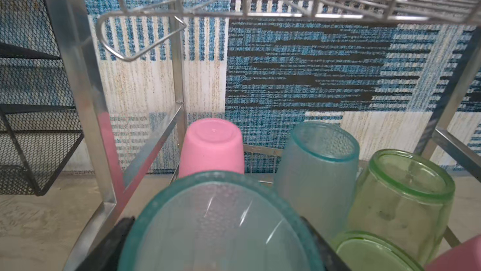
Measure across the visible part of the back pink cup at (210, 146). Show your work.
Actual size ≈ 6.1 cm
Edges: (182, 148), (242, 144)
Size in the image = sqrt((242 - 182)^2 + (148 - 144)^2) = 60 px
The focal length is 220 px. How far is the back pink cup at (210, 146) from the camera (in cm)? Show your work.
Distance = focal length * actual size / size in the image = 220 * 6.1 / 60 = 22.4 cm
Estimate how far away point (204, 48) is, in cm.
33.7
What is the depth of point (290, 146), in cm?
21.4
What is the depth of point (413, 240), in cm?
19.9
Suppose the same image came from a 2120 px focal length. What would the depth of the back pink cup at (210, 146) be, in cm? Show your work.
Distance = focal length * actual size / size in the image = 2120 * 6.1 / 60 = 215.5 cm
